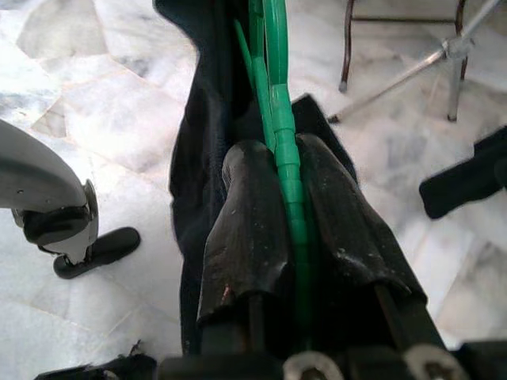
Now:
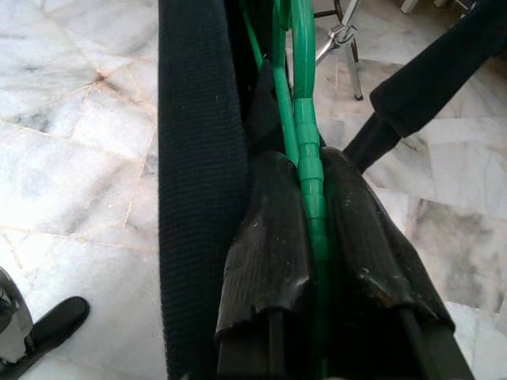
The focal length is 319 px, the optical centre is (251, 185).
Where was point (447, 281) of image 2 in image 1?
[491, 336]
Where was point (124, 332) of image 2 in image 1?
[163, 271]
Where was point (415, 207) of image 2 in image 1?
[479, 247]
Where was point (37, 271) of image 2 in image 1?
[107, 196]
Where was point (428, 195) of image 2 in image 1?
[499, 241]
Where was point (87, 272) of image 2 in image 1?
[145, 210]
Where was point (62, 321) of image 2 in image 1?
[116, 245]
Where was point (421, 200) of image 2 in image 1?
[489, 243]
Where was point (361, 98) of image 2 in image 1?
[454, 120]
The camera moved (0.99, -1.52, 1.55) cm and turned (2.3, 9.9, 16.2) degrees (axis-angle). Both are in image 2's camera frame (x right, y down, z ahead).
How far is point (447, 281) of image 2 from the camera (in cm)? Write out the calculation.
Same point in image 1: (491, 336)
Lens distortion: small
With the camera's turn undone = (491, 336) rotated by (-2.3, -9.9, -16.2) degrees = (447, 275)
Disparity in y = 275 - 281 = -6 px, too small to triangulate
Estimated depth ~ 86.4 cm
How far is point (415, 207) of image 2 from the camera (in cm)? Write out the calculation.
Same point in image 1: (479, 247)
Lens distortion: small
With the camera's turn undone = (479, 247) rotated by (-2.3, -9.9, -16.2) degrees = (414, 201)
Disparity in y = 201 - 207 = -6 px, too small to triangulate
Estimated depth ~ 95.9 cm
